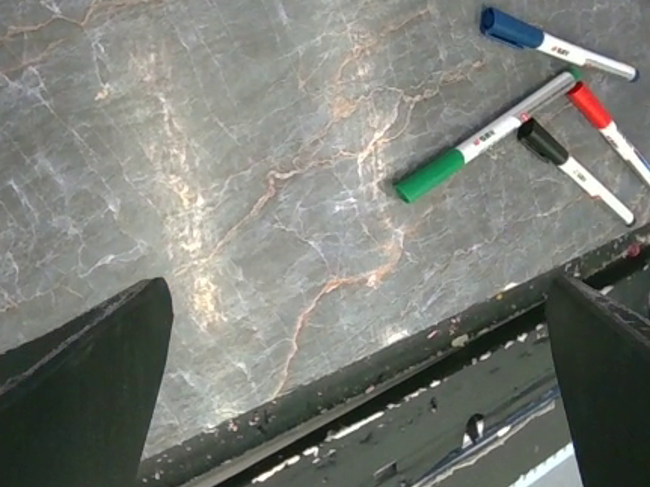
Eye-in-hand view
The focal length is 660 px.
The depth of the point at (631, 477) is 101 mm.
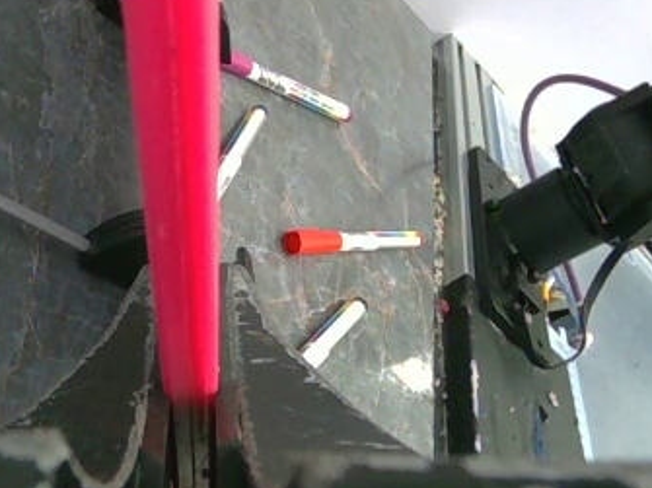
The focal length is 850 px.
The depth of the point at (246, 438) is 78 mm.
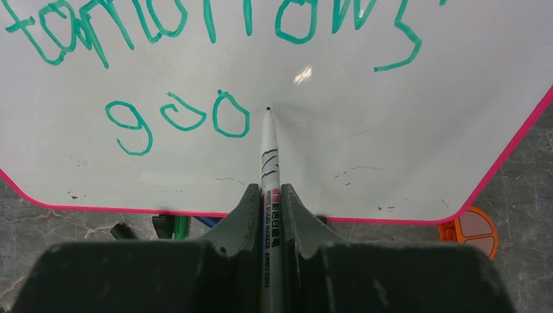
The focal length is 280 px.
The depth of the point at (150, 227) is 297 mm.
